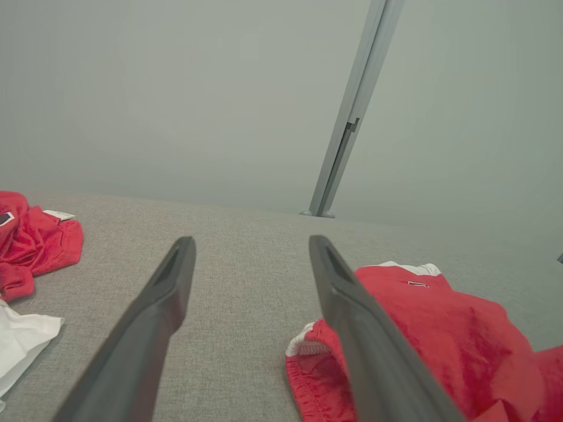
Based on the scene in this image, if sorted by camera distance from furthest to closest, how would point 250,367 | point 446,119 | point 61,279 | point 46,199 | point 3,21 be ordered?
point 446,119
point 3,21
point 46,199
point 61,279
point 250,367

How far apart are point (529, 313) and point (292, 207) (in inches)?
20.82

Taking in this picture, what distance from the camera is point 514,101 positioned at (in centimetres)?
77.1

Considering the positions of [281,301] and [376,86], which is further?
[376,86]

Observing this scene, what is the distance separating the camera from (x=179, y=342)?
216mm

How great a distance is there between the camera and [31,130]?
1.900ft

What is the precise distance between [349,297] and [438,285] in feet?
1.098

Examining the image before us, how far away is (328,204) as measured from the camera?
2.713 feet

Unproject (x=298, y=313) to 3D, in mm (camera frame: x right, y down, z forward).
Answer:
(16, 97, 271)

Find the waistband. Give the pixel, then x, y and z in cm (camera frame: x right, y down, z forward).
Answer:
(301, 341), at (1.4, 9.4, 20.4)

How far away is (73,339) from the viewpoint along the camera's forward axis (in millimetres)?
197

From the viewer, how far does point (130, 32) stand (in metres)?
0.543

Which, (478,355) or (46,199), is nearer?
(478,355)

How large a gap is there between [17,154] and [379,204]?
917 mm

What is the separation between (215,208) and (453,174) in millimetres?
722

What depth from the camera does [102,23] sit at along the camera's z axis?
1.728 feet

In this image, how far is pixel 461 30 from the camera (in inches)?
26.37

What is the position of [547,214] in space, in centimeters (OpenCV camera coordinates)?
(87.2, 1.1, 97.8)
